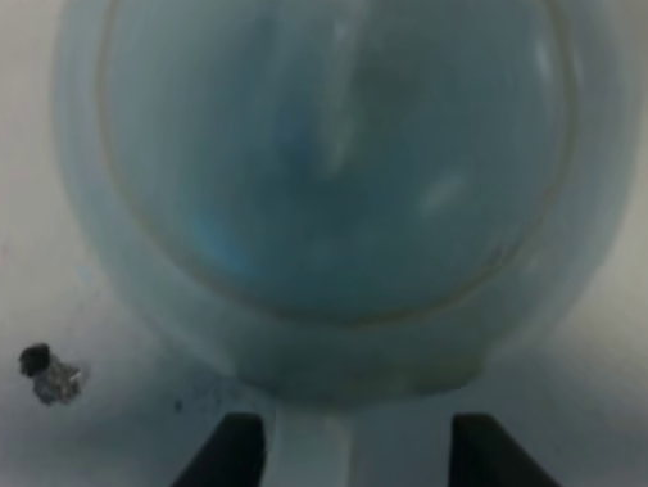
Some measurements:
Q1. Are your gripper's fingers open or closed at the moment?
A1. They are open, with a gap between the two tips.

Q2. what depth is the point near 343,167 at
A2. roughly 144 mm

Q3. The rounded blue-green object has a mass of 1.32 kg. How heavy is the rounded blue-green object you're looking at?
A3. It has a mass of 1.32 kg.

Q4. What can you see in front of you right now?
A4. A rounded, glossy blue-green object with a thin brownish ring sits on a pale surface above two dark gripper tips, with a small dark, crumbly bit off to the left.

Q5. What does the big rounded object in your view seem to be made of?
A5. Glazed ceramic or glass

